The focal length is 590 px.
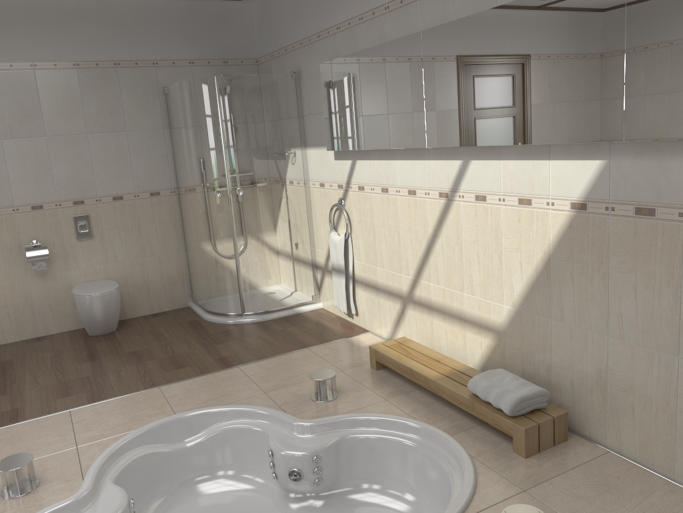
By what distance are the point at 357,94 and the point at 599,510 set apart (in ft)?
8.69

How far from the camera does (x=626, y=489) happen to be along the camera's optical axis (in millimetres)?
2259

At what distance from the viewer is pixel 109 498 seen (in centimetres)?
256

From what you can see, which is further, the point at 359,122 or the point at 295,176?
the point at 295,176

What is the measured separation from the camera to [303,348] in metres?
4.05

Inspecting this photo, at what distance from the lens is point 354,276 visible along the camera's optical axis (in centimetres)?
436

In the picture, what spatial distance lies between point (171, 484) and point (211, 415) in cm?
40

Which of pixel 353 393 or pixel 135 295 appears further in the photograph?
pixel 135 295

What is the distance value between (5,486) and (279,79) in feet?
10.6

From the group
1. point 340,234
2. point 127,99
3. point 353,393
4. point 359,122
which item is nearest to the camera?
point 353,393

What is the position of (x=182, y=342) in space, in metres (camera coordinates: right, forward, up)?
(-1.18, 4.38, -0.63)

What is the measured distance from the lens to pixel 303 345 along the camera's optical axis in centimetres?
412

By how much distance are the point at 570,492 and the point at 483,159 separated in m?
1.55

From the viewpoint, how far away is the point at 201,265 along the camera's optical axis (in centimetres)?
486

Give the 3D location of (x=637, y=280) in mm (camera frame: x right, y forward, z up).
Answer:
(1146, 2286, -94)

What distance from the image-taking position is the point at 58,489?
2.57 metres

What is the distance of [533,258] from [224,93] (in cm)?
271

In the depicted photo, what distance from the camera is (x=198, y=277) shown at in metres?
4.99

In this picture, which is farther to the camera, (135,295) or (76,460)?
(135,295)

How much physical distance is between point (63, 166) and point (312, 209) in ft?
6.57

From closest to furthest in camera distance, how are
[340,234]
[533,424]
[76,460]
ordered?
[533,424] → [76,460] → [340,234]

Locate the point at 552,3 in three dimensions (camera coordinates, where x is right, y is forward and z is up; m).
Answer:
(0.83, 2.32, 0.99)

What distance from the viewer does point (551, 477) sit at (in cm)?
237
